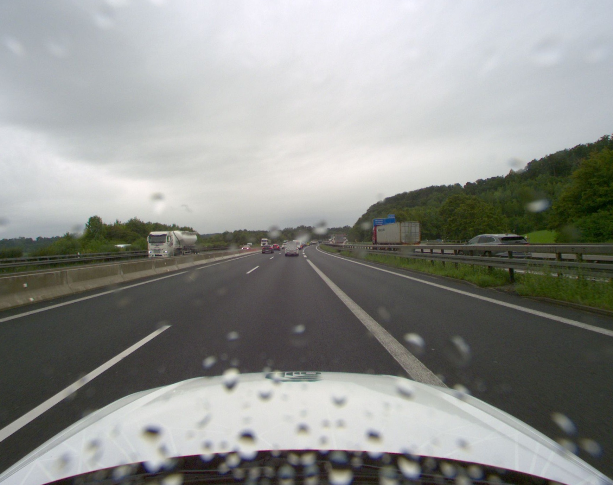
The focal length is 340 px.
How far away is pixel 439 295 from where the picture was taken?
9857 millimetres

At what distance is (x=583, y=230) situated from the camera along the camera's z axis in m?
29.8

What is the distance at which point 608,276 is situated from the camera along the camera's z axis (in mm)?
7784

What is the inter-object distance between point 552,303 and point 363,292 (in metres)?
4.65

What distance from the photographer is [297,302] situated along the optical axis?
8.93m

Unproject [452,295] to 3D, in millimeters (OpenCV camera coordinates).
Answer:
(4135, 1485, 10043)

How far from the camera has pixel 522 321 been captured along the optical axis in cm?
657

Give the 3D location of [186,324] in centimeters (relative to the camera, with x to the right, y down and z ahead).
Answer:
(-232, 156, 645)

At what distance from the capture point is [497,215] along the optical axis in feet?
173

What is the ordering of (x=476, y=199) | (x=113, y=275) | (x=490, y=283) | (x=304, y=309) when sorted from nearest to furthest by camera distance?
(x=304, y=309) < (x=490, y=283) < (x=113, y=275) < (x=476, y=199)

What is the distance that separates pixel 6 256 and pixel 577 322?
37157 mm

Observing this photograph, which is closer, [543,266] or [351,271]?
[543,266]

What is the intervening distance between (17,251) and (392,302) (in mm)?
33700

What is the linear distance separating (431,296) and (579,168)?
111 ft

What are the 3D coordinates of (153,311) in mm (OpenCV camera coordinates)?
(-3668, 1621, 7960)

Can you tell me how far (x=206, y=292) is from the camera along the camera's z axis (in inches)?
435

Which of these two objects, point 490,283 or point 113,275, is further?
point 113,275

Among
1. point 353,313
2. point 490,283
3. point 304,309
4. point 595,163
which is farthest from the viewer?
point 595,163

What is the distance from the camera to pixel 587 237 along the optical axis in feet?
96.4

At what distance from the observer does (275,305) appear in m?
8.60

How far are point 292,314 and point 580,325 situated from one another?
5240mm

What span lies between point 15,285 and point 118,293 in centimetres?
276

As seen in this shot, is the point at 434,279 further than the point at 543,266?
Yes
